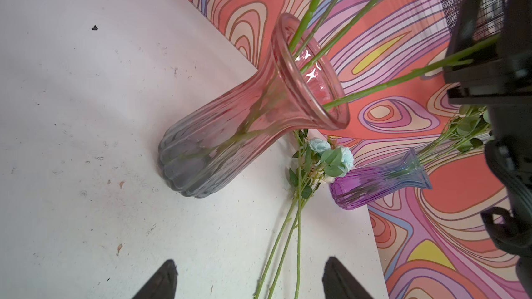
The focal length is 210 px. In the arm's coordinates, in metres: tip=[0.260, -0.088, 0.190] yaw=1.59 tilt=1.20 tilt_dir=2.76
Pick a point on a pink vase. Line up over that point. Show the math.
Pink vase: at (212, 143)
Spot straight below the gripper: (114, 286)
Offset right in the image ≈ 0.027 m
Offset up in the image ≈ 0.116 m
Image right, in the arm's axes = (cos(yaw), sin(yaw)) = (cos(1.59), sin(1.59)) = (-0.019, 1.000)
Image up, in the arm's axes = (-sin(yaw), cos(yaw)) = (-1.000, -0.019)
Move = offset right · image right + offset up · image up = 0.027 · (-0.019, 1.000) + 0.116 · (-1.000, -0.019) = (-0.117, 0.025) m
Goal = tip + move = (0.260, -0.088) + (-0.117, 0.025) = (0.143, -0.063) m
Length of the move = √((-0.117)² + 0.025²) = 0.120 m
Lined up already (within 0.02 m)? 0.120 ≥ 0.02, so no
